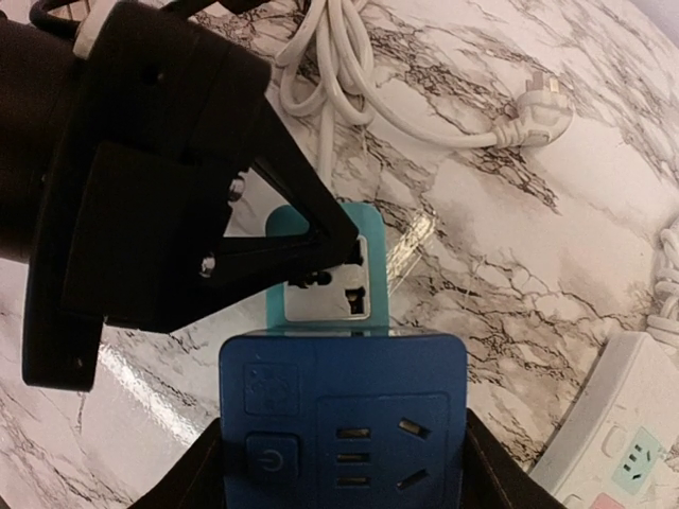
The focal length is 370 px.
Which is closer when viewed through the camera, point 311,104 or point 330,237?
point 330,237

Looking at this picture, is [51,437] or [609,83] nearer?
[51,437]

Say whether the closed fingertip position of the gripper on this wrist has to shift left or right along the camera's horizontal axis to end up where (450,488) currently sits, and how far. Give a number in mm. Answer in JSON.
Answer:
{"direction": "right", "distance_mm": 28}

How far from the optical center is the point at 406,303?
174mm

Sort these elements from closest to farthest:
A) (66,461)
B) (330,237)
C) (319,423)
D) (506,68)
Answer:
(319,423)
(330,237)
(66,461)
(506,68)

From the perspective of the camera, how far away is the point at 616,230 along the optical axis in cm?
18.6

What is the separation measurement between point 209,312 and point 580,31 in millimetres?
338

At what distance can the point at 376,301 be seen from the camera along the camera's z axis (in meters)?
0.144

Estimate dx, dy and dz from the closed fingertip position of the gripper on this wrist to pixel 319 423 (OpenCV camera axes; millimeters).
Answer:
(-4, -13, -16)

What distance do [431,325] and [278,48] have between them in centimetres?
18.2

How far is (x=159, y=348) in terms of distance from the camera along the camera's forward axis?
16.5 centimetres

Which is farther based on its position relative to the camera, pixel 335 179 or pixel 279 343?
pixel 335 179

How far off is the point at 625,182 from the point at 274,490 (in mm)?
267

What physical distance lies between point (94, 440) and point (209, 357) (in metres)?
0.089

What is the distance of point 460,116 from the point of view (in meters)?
0.194

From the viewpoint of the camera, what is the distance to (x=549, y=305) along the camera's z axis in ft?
0.576

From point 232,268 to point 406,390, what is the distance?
0.188 feet

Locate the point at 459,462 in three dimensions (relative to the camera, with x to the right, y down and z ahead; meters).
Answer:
(0.031, 0.051, 0.075)

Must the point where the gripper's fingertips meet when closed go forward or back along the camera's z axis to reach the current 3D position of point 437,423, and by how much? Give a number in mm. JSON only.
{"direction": "back", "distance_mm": 17}

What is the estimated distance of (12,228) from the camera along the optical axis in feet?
0.177

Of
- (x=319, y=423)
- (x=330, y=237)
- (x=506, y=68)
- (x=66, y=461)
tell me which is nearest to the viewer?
(x=319, y=423)

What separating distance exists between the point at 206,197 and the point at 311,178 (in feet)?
0.124

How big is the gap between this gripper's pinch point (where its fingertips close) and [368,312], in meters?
0.059

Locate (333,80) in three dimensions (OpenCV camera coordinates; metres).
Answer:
(0.001, -0.091, 0.179)

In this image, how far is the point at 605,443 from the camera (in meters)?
0.133

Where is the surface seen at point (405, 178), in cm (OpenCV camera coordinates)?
(3.9, -3.8, 18.6)

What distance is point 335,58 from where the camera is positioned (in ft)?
0.594
